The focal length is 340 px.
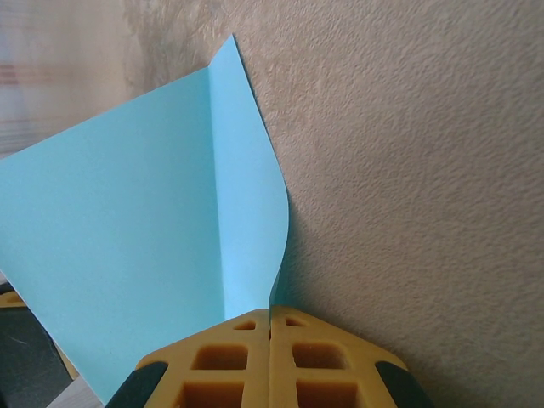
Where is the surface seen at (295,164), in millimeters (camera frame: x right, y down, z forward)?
(6, -9, 81)

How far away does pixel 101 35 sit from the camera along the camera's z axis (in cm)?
16.3

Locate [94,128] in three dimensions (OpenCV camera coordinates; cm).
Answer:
(-5.1, -2.1, 9.7)

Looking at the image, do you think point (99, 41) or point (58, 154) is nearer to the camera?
point (58, 154)

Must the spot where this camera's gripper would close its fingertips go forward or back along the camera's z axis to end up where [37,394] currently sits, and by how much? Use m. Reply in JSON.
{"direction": "forward", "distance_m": 0.056}

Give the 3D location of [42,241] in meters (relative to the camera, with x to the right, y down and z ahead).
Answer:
(-0.069, 0.012, 0.101)

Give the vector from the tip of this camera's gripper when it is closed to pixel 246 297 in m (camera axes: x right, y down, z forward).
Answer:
(-0.008, -0.004, 0.009)

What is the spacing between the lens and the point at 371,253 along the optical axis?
7.0 centimetres

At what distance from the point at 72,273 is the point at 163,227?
0.105 feet

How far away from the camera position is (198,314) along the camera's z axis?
0.112 m

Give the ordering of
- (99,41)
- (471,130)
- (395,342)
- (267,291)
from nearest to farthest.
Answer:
(471,130), (395,342), (267,291), (99,41)

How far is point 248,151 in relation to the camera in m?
0.089

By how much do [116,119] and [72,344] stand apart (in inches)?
2.97

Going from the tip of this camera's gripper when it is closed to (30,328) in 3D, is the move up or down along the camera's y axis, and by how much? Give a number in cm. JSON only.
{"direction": "down", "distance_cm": 2.2}

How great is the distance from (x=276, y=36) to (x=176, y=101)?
38 millimetres

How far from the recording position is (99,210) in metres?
0.102

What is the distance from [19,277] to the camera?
0.334 ft

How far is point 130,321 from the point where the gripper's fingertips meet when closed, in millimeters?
50

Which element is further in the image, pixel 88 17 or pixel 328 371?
pixel 88 17

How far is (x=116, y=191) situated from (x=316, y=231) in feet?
0.205

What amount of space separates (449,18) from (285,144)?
1.66 inches

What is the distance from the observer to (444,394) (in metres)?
0.065

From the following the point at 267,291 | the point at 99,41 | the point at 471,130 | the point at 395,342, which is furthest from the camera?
the point at 99,41

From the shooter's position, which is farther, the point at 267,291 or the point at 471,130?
the point at 267,291

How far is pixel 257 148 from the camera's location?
3.42 inches

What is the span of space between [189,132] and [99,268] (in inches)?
2.03

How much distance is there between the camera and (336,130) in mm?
69
